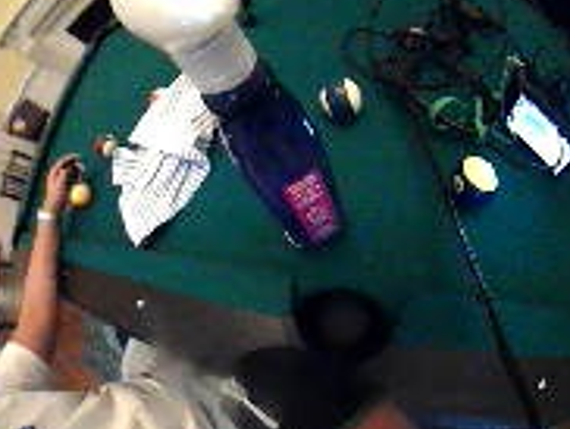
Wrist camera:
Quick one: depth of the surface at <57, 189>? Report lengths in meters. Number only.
0.408

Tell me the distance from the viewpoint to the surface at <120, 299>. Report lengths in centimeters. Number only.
32.9

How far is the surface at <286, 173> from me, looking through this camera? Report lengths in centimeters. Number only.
16.0

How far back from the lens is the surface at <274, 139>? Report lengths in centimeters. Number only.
14.2

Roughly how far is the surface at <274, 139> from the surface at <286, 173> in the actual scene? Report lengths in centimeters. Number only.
2.6

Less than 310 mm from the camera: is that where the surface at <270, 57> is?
no

